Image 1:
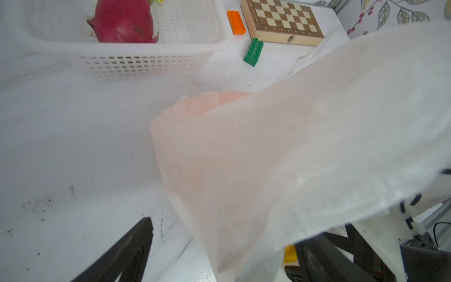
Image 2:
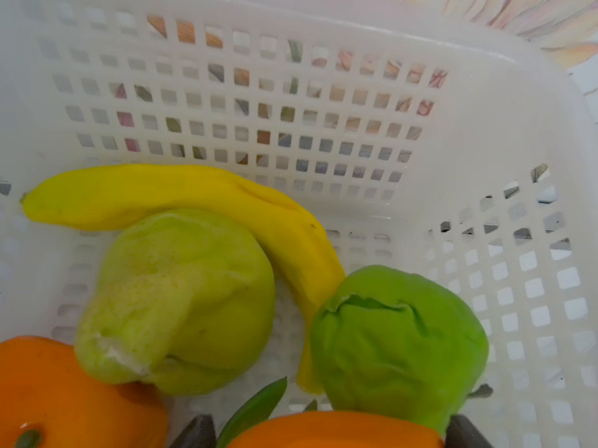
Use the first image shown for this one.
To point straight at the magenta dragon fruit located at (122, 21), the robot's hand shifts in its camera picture up.
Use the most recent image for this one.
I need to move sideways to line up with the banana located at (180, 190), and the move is 65 mm left.
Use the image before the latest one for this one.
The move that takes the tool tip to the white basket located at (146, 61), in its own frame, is 114 mm left, 76 mm up and 204 mm forward.
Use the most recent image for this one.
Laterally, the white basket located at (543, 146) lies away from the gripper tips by 86 mm right.
